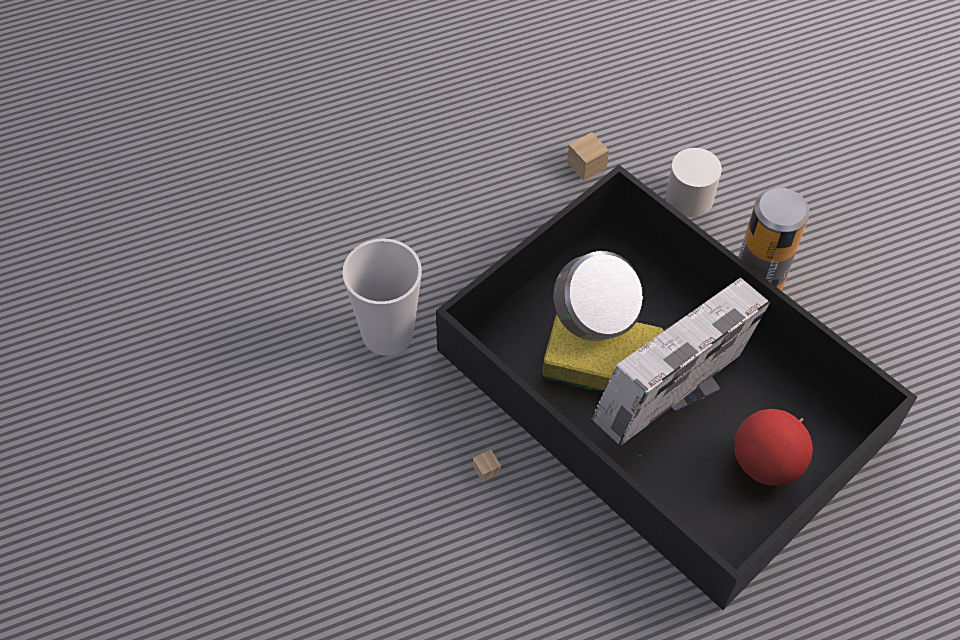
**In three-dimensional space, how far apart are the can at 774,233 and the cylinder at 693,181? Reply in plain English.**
Close to 15 cm.

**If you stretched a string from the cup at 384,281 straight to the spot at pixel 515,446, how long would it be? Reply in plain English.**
Straight line: 21 cm.

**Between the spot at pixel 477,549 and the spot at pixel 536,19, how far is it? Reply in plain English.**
About 68 cm.

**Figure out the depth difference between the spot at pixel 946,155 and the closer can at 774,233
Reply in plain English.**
by 21 cm

